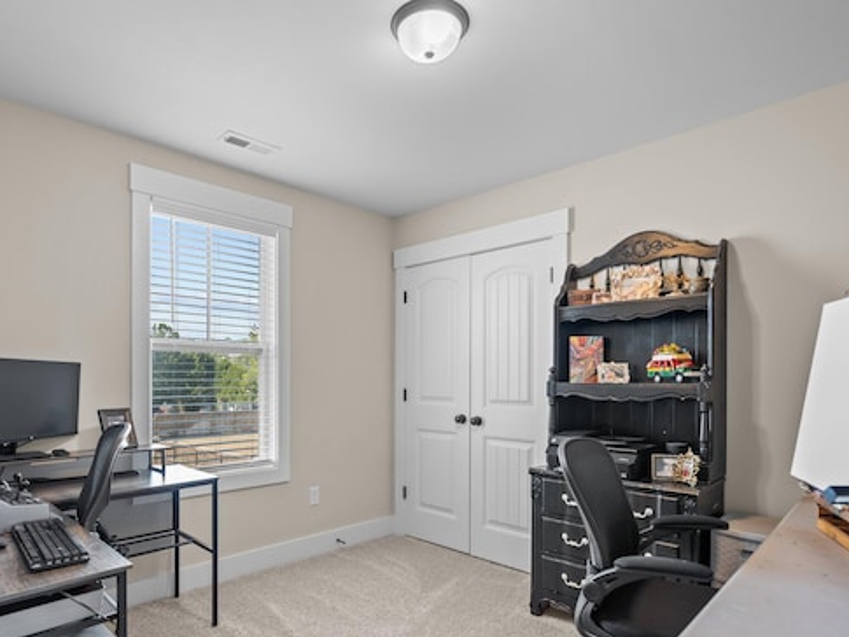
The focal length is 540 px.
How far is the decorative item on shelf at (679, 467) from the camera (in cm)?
264.6
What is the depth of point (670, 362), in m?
2.771
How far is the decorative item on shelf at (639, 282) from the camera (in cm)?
292.9
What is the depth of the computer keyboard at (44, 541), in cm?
160.5
